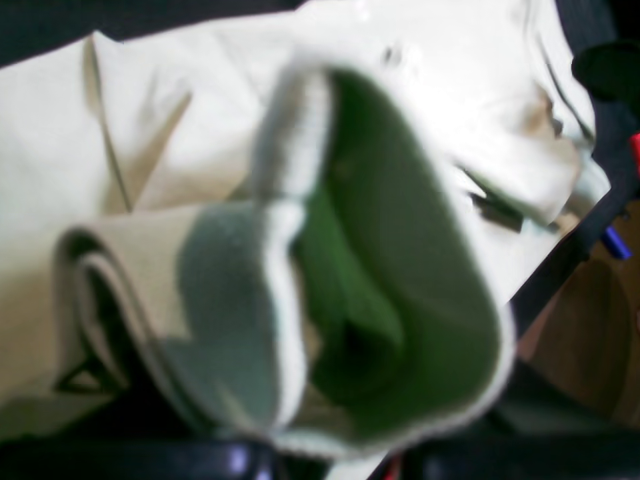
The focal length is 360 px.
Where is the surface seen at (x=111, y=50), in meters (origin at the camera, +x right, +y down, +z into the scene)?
(-0.080, -0.073, 0.144)

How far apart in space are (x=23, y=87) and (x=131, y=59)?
3.8 cm

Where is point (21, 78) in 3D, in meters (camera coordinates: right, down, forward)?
(-0.105, -0.057, 0.134)

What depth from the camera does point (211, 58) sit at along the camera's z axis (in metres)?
0.163

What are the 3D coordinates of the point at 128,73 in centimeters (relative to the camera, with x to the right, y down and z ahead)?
(-7.5, -6.5, 14.7)

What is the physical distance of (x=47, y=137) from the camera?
0.445 feet

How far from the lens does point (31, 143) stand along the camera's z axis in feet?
0.436

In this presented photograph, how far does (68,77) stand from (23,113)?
0.066ft

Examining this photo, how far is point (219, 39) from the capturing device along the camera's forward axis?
164 millimetres

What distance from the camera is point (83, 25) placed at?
0.463 feet

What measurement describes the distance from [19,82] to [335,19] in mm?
142

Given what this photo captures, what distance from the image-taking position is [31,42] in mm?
135

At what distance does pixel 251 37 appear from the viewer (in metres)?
0.171

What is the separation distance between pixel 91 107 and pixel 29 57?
2.4 cm

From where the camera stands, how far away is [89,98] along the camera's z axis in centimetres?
14.2

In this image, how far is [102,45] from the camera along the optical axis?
5.65 inches
